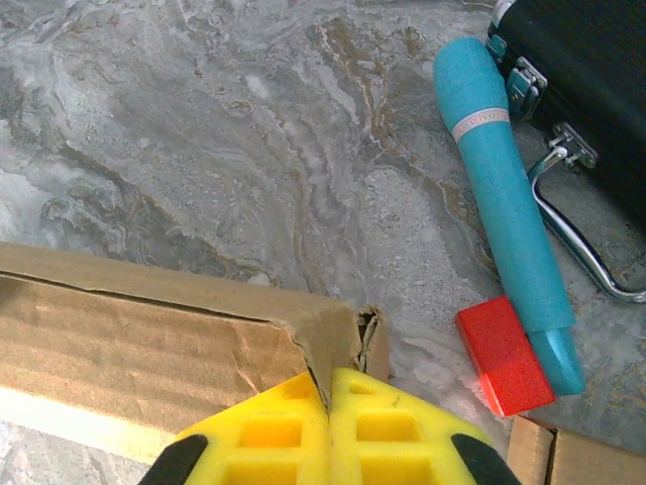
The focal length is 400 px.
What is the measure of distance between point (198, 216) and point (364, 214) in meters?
0.134

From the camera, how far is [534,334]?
0.721 ft

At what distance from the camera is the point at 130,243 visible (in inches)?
12.73

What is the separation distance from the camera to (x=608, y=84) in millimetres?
215

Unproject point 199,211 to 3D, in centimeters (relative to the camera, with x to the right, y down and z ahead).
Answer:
(-10.1, -2.5, 31.9)

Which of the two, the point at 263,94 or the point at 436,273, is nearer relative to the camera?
the point at 436,273

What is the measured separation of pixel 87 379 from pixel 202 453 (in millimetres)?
84

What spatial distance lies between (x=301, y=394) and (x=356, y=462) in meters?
0.025

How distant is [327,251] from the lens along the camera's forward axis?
28.7cm

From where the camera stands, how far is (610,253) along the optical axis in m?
0.248

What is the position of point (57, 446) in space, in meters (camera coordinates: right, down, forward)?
(-0.194, 0.147, 0.283)

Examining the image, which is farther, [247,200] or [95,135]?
[95,135]

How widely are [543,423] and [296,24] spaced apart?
0.360 meters

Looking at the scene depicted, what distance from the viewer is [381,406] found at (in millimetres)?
73

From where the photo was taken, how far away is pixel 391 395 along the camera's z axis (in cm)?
7.7

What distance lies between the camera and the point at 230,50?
0.367 m

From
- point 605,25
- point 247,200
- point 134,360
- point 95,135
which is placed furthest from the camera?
point 95,135

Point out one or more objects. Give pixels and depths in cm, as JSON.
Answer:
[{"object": "blue tube", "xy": [500, 192], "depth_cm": 24.2}]
